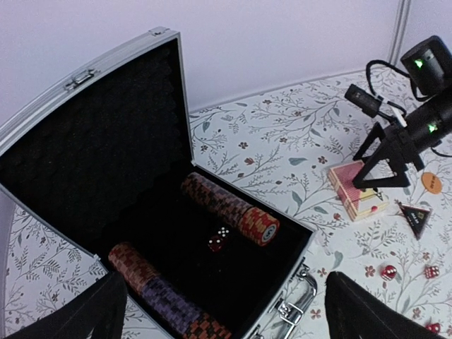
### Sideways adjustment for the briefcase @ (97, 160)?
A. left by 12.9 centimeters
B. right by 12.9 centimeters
A

